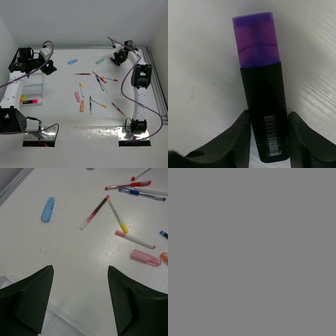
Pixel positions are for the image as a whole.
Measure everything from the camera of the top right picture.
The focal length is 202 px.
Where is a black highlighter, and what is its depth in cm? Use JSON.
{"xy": [258, 59], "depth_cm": 12.5}
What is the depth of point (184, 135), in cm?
15.1
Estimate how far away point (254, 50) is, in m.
0.123
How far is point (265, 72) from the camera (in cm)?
12.7
